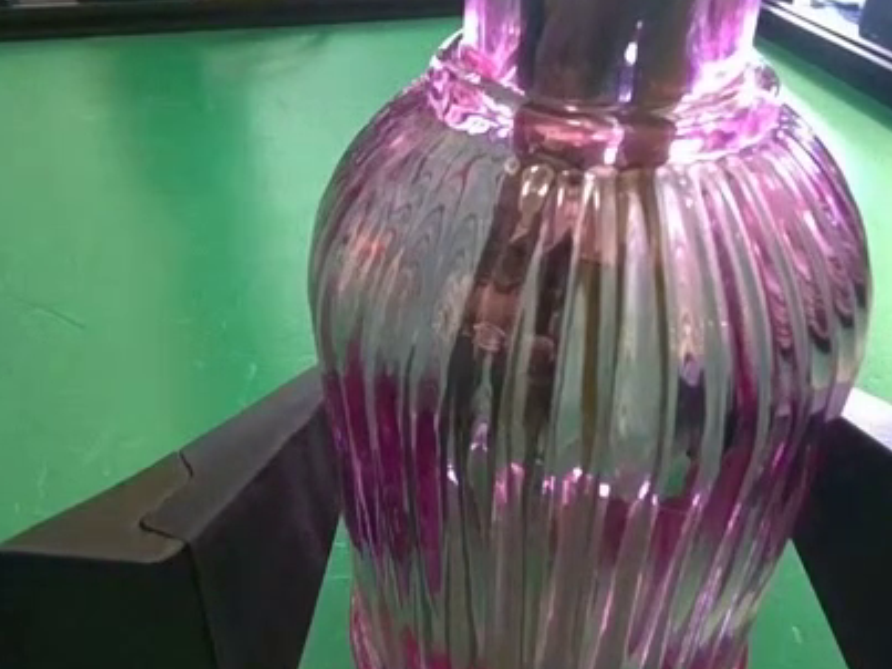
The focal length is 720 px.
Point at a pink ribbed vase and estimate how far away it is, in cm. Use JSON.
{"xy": [589, 346], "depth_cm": 6.5}
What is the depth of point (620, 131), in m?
0.066
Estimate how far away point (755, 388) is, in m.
0.069
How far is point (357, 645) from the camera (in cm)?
11.5
